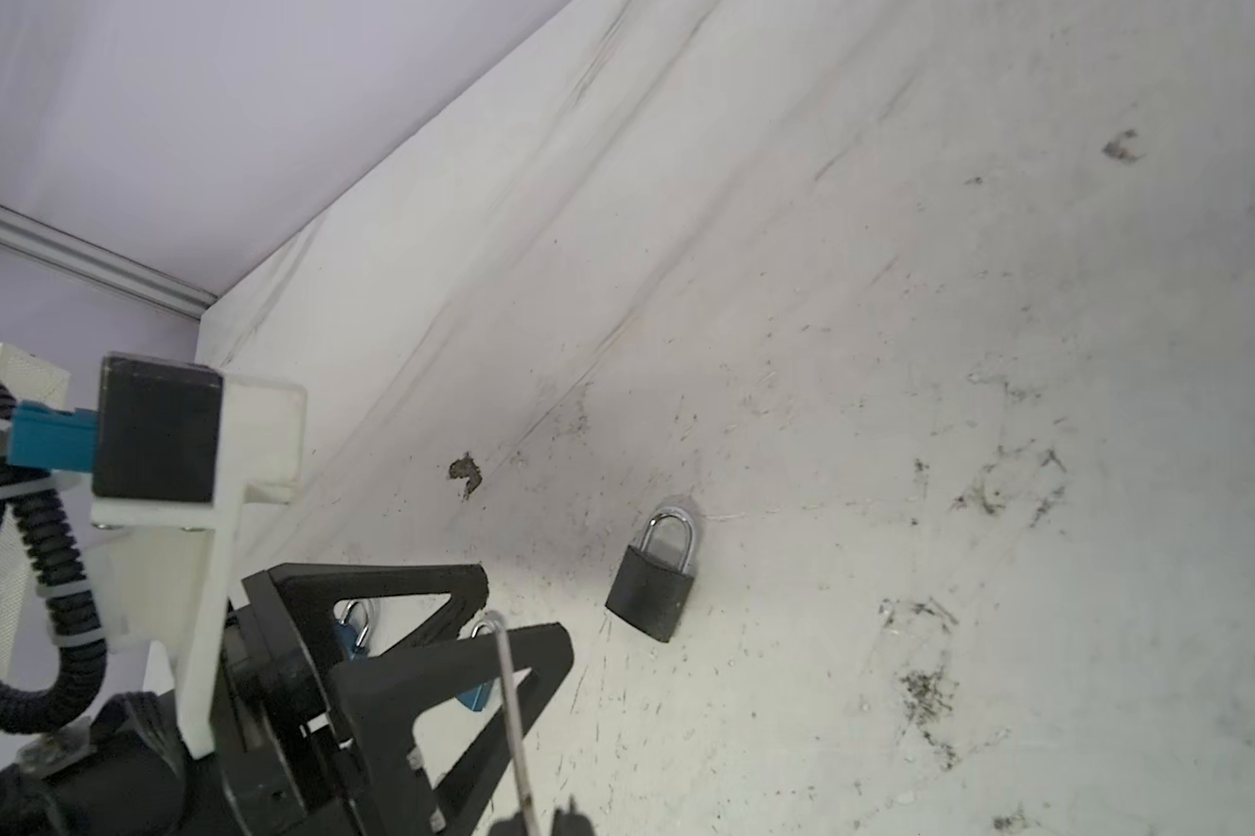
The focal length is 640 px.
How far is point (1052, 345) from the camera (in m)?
0.197
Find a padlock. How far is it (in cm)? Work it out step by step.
Position in the image: (649, 592)
Edge pixels: (635, 628), (681, 508)
Apparent span = √((681 - 635)² + (628 - 508)²) = 129 px
Actual span ≈ 5.2 cm
Distance from the camera = focal length × actual span / apparent span = 640 × 5.2 / 129 = 25.8 cm
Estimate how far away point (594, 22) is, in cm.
37.6
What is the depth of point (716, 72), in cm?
30.7
